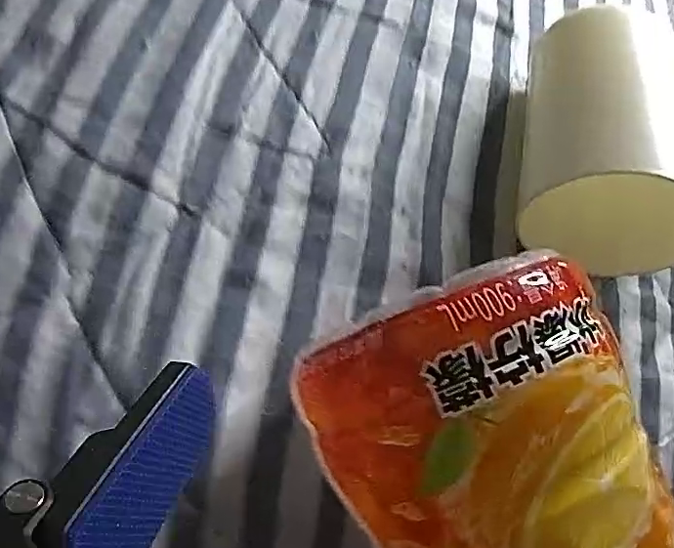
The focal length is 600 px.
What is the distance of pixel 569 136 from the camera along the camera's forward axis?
7.71 inches

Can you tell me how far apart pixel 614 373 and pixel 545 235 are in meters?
0.101

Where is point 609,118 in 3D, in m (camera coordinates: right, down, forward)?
(0.093, -0.053, 0.187)

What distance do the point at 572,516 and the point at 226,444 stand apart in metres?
0.106

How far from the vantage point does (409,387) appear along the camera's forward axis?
12.5 cm

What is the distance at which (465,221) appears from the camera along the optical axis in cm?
23.0

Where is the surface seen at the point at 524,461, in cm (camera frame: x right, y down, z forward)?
(3.7, 4.0, 11.7)

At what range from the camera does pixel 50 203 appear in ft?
0.603

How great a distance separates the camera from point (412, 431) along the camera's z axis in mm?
124

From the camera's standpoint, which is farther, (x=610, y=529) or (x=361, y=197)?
(x=361, y=197)

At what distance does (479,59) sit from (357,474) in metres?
0.202

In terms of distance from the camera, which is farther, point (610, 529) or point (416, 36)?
point (416, 36)

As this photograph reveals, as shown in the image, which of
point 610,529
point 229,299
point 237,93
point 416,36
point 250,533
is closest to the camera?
point 610,529

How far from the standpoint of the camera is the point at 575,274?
134 millimetres

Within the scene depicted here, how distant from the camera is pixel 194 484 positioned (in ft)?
0.567

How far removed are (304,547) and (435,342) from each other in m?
0.094

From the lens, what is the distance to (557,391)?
0.119 metres
